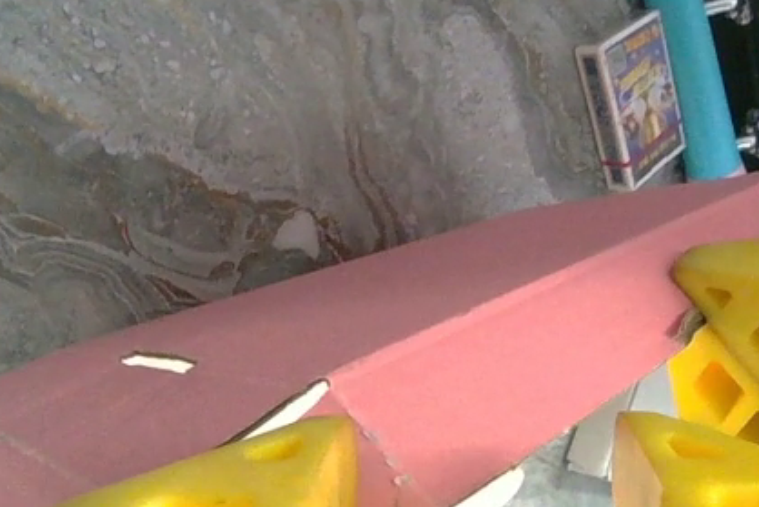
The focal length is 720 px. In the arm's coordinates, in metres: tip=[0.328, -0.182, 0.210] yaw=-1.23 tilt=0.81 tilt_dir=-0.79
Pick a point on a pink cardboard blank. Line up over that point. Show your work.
Pink cardboard blank: pixel (476, 338)
Spot straight below the gripper: (414, 417)
Gap right in the picture ~ 0.020 m
Gap up in the picture ~ 0.005 m
Picture right, in the arm's axes = (cos(yaw), sin(yaw)) = (cos(-1.23), sin(-1.23)) = (0.334, -0.942)
Picture up, in the arm's axes = (-sin(yaw), cos(yaw)) = (0.942, 0.334)
Move = gap right * picture right + gap up * picture up = 0.020 * (0.334, -0.942) + 0.005 * (0.942, 0.334) = (0.011, -0.017) m
Target = tip + move = (0.328, -0.182) + (0.011, -0.017) = (0.339, -0.199) m
Distance to move = sqrt(0.011**2 + (-0.017)**2) = 0.02025 m
Lined up already (within 0.02 m)? 0.02025 >= 0.02, so no
